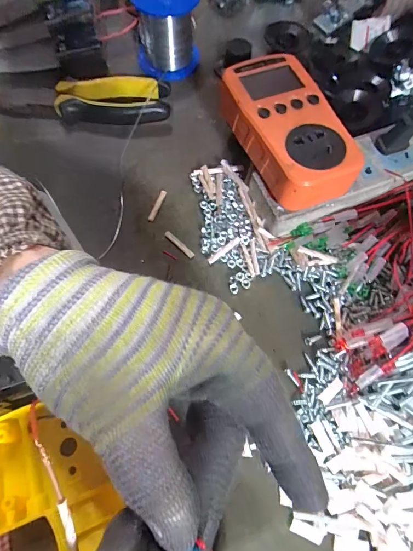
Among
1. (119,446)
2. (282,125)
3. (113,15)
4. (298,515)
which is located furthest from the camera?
(113,15)

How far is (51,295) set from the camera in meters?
0.117

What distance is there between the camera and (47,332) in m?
0.112

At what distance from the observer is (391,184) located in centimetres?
25.1

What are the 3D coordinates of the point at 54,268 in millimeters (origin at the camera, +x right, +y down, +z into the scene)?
(-57, -3, 123)

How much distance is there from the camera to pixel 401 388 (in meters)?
0.217

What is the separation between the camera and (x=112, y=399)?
11.1 centimetres

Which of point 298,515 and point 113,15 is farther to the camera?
point 113,15

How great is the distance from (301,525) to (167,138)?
0.306 m

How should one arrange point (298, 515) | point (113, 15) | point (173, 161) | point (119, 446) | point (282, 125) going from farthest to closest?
point (113, 15) > point (173, 161) > point (282, 125) > point (298, 515) > point (119, 446)

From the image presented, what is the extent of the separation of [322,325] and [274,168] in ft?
0.384

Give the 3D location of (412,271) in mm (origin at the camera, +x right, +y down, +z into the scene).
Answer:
(149, -3, 234)

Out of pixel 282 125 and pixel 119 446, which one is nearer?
pixel 119 446

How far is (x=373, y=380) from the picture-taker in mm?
212

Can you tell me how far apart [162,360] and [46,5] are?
31.7cm

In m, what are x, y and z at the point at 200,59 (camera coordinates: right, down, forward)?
(-0.006, -0.216, 0.325)

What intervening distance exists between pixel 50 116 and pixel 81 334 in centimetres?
26.8

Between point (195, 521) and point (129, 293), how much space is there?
8.6 centimetres

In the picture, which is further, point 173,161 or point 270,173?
point 173,161

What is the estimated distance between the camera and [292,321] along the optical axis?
24.2 centimetres

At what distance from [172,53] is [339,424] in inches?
13.28

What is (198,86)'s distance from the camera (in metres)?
0.322

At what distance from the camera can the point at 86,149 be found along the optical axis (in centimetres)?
29.5
